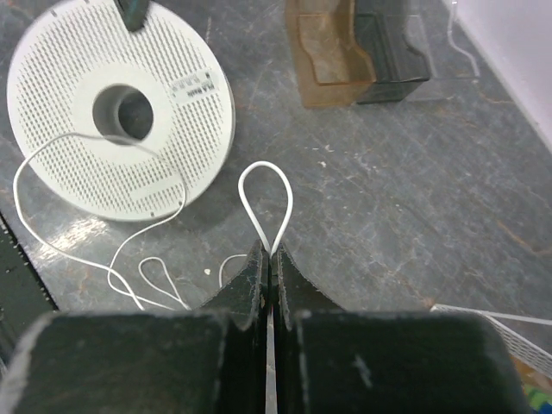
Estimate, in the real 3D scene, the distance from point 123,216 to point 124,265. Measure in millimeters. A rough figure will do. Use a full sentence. The distance separating point 123,216 and point 124,265 is roughly 80 millimetres.
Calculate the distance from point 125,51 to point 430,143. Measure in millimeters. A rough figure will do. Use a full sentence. Point 125,51 and point 430,143 sit about 416 millimetres from each other.
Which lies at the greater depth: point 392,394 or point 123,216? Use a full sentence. Measured from the camera, the farther of point 392,394 and point 123,216 is point 123,216.
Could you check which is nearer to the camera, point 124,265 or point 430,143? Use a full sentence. Of point 430,143 and point 124,265, the one nearer the lens is point 124,265.
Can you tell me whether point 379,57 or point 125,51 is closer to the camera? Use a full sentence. For point 379,57 versus point 125,51, closer to the camera is point 125,51.
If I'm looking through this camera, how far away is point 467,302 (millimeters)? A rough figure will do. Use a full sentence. Point 467,302 has a depth from the camera of 456 millimetres.
